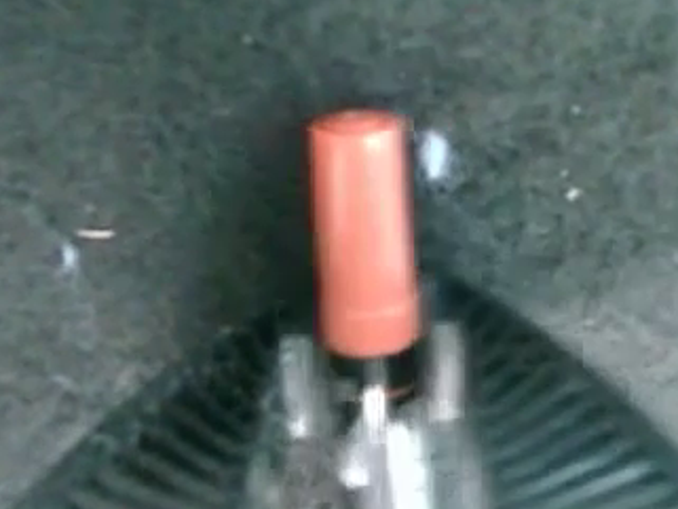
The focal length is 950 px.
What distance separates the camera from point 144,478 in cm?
9.9

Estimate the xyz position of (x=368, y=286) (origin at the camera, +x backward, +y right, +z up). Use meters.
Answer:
(-0.116, 0.004, -0.004)

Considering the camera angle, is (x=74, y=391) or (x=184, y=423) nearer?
(x=184, y=423)

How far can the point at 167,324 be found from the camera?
0.128 meters

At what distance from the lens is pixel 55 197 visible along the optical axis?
0.119 m

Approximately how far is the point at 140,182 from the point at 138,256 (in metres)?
0.010

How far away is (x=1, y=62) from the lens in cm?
11.1

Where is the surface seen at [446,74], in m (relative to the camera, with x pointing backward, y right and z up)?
(-0.115, 0.013, 0.022)

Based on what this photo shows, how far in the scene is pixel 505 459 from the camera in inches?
3.82

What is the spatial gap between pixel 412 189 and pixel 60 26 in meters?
0.046

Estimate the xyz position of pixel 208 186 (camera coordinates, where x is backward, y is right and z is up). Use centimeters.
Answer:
(-12.0, -1.6, 0.8)

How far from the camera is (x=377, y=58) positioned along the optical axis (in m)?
0.114

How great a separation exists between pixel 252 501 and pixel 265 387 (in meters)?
0.015

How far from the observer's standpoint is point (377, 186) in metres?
0.113

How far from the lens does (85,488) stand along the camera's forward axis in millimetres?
98

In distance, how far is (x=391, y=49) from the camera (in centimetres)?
11.4

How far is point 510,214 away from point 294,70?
34 mm

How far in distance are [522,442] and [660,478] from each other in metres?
0.014
